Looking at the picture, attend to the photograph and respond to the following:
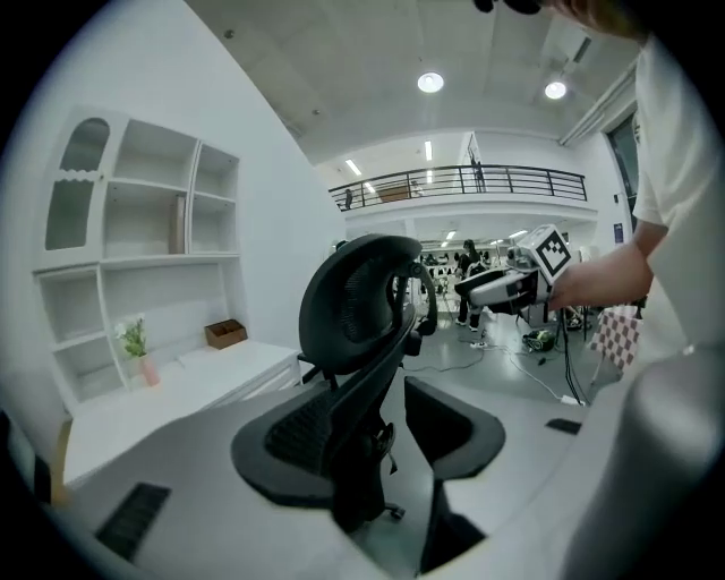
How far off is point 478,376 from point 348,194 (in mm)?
5648

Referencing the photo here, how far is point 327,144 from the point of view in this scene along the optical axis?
14.458ft

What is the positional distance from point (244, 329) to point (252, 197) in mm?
880

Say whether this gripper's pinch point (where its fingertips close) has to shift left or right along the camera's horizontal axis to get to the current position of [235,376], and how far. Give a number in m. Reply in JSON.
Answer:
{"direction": "left", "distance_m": 0.516}

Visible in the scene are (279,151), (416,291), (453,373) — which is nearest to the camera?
(279,151)

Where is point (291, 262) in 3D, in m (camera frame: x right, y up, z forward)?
(-0.656, 0.264, 1.461)

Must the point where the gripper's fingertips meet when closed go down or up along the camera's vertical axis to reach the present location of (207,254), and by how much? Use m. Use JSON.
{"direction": "up", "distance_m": 0.246}

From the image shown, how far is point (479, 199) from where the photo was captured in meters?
3.331

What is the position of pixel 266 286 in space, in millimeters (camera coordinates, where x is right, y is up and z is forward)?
(-711, 40, 1144)

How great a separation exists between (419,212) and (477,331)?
9.899 ft

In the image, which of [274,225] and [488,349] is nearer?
[274,225]

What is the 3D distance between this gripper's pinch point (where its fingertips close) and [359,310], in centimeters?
9.5

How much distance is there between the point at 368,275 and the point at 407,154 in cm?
759.3

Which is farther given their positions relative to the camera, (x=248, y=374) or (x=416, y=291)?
(x=416, y=291)

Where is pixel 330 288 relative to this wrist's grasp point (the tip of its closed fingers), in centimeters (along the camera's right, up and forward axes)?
(-4.7, 5.7, 8.3)

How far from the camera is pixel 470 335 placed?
2547 millimetres

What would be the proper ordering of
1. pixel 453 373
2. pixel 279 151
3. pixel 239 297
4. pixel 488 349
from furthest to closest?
pixel 488 349 > pixel 453 373 > pixel 279 151 > pixel 239 297

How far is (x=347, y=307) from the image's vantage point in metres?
0.190

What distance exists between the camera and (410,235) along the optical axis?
4.095m

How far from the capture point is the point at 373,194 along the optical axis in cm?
460.8

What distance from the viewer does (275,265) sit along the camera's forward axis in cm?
124.1

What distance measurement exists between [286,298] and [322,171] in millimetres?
6975

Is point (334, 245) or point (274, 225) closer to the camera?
point (274, 225)

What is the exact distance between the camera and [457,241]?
231.68 inches

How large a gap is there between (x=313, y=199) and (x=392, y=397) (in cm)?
227.3

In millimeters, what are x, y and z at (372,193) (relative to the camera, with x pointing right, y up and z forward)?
(221, 2857, 4550)

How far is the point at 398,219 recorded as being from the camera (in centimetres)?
411.7
